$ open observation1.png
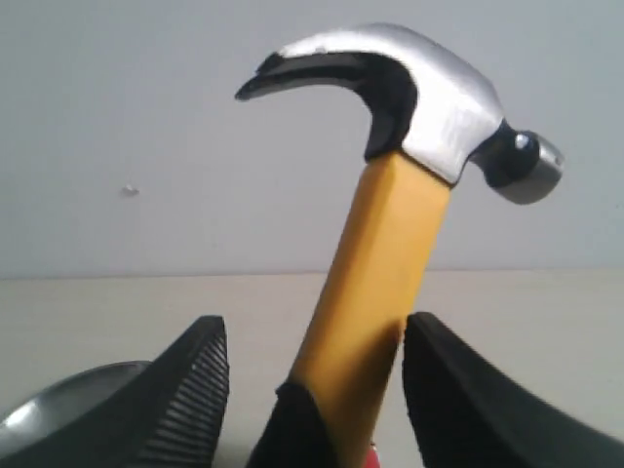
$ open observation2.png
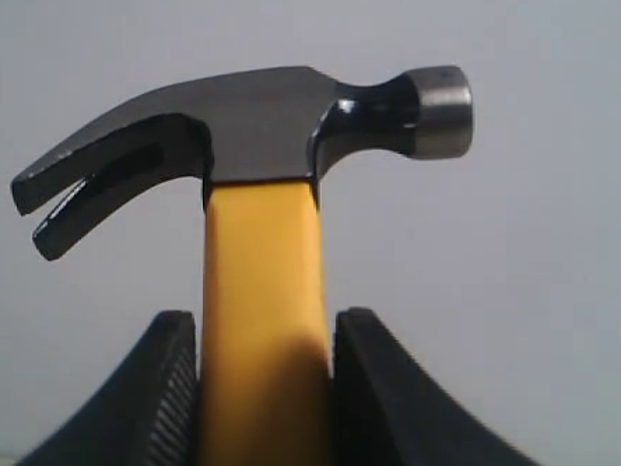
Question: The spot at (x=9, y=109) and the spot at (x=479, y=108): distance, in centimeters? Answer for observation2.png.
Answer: Around 40.7 centimeters.

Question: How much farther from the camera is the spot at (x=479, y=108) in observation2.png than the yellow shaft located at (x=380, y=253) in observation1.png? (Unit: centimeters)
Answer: 40.7 centimeters.

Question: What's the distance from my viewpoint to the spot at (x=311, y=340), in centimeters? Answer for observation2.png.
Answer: Around 10.8 centimeters.

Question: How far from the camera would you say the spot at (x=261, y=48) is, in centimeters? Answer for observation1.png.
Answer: Around 49.0 centimeters.

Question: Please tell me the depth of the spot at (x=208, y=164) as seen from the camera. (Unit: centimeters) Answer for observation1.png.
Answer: Around 56.2 centimeters.

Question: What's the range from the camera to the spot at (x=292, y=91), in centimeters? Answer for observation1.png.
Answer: Around 50.8 centimeters.

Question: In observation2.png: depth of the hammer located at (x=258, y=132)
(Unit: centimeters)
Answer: Around 12.7 centimeters.

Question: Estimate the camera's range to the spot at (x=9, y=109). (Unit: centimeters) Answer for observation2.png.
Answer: Around 60.2 centimeters.

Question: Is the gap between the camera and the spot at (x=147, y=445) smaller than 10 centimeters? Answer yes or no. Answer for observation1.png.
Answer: Yes.

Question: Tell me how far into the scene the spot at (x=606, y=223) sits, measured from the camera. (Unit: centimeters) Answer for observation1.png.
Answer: Around 54.2 centimeters.

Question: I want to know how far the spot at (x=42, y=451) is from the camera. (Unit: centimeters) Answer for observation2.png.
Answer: Around 7.6 centimeters.

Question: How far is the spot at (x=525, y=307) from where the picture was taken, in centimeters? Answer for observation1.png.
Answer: Around 51.8 centimeters.

